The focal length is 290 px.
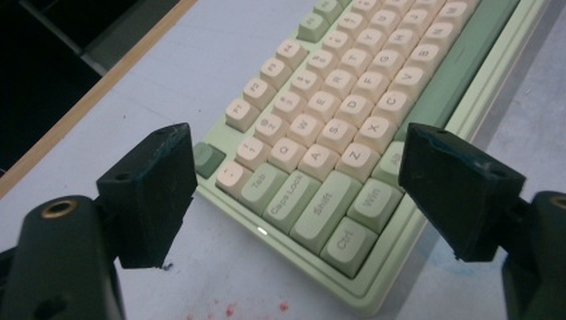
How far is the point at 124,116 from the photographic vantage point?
311mm

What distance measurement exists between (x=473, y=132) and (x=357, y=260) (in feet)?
0.303

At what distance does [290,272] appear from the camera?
15.9 cm

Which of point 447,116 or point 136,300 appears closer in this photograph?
point 447,116

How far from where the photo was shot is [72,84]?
1.402 m

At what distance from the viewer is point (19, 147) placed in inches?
54.80

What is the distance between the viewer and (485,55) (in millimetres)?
160

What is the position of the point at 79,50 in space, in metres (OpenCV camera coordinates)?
(-0.946, -0.514, 1.338)

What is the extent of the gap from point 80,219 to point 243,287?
11.8 centimetres

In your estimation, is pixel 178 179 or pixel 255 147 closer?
pixel 178 179

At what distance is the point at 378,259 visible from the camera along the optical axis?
0.414 feet

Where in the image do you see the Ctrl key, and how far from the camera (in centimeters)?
[345, 243], 12.8 centimeters

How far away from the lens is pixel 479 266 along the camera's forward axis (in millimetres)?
129

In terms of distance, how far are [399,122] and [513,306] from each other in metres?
0.103

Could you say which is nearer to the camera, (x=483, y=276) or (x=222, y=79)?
(x=483, y=276)

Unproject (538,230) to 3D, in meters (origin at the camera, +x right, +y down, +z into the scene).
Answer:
(0.055, 0.015, 0.062)

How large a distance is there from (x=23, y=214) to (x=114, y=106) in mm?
141

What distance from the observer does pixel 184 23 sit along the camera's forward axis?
376 millimetres
